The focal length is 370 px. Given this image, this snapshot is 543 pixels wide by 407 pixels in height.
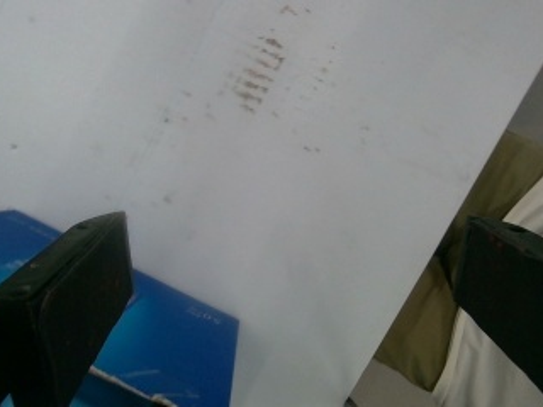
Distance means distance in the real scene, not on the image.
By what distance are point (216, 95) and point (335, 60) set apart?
11.7 cm

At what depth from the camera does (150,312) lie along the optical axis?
279mm

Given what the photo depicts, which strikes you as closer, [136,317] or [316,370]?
[136,317]

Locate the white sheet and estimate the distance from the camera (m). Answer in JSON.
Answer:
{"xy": [302, 153], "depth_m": 0.354}

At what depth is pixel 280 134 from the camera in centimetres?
35.1

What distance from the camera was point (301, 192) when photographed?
1.170ft

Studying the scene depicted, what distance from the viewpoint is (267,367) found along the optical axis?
0.370 meters

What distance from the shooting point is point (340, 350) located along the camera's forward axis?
14.71 inches

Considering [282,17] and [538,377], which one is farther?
[282,17]

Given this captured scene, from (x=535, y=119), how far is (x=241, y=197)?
1.042 m

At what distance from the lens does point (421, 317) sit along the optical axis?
0.469m

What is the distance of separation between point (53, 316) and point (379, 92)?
34.9 cm

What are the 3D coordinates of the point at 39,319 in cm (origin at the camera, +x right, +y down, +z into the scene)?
(-3.8, 1.9, 5.8)

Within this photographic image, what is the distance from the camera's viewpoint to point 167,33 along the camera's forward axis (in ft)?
1.105

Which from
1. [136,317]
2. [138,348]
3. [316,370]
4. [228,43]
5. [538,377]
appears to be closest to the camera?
[538,377]

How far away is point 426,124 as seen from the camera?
1.185ft

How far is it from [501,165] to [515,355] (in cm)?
45.6

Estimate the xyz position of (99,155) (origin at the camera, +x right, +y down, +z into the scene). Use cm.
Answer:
(-16.3, -4.6, 34.1)
